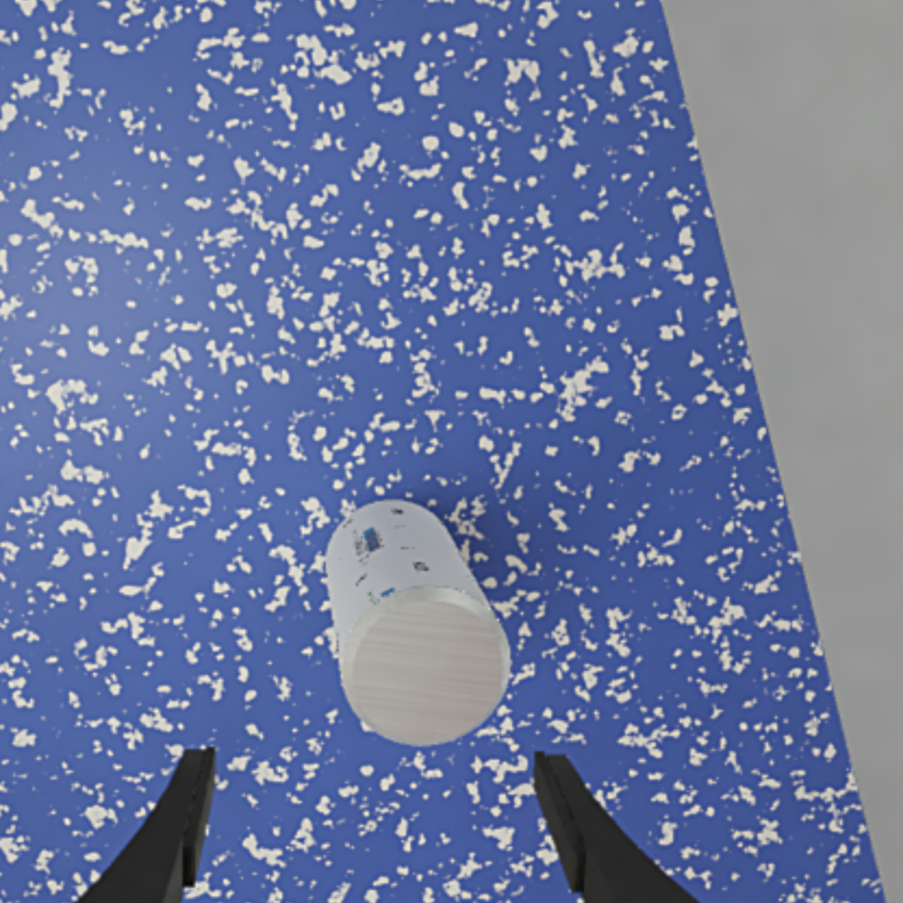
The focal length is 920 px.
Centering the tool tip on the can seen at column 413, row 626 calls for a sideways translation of 2.4 centimeters to the right.
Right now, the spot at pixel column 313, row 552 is 30.7 centimeters from the gripper tips.
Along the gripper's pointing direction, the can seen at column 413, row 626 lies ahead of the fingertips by 17.8 centimeters.
